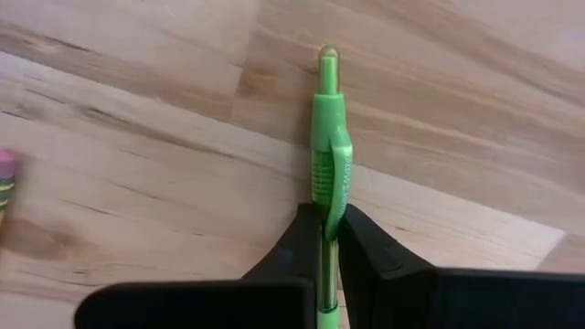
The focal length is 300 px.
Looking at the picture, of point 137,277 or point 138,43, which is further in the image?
point 137,277

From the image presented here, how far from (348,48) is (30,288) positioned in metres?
0.143

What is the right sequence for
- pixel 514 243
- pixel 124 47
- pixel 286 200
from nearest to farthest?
pixel 124 47 → pixel 286 200 → pixel 514 243

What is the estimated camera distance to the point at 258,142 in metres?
0.096

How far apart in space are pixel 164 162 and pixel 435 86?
91 millimetres

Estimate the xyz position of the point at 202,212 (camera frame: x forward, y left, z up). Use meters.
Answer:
(0.105, 0.034, -0.017)

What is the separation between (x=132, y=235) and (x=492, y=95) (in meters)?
0.133

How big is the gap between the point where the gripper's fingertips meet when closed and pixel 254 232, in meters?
0.028

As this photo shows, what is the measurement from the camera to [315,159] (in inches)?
3.69

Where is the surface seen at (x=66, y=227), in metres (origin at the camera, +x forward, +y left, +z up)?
(0.102, 0.080, -0.022)

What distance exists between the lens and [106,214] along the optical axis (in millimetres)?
101

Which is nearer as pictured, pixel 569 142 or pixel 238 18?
pixel 238 18

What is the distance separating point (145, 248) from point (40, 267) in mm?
38

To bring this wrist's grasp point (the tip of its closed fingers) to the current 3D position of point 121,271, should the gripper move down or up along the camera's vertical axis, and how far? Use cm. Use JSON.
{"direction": "down", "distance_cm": 2.2}

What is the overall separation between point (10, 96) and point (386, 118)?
112 mm

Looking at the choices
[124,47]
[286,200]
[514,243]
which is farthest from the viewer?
[514,243]

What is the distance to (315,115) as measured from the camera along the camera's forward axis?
90 mm

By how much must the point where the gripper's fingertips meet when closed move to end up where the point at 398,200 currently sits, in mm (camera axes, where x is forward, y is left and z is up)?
(2, -27, 5)

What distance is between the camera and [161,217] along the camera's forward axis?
10.4 cm

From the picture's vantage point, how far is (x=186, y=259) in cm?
11.2

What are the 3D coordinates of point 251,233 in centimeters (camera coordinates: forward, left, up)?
(11.0, 1.7, -2.6)

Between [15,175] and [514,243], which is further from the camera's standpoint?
[514,243]

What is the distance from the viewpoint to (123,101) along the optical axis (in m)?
0.087

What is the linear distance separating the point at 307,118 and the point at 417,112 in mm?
37

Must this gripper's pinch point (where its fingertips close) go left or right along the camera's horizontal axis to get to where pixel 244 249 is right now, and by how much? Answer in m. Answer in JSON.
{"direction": "left", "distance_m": 0.031}

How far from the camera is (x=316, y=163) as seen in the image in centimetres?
9.4

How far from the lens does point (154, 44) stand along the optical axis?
82mm
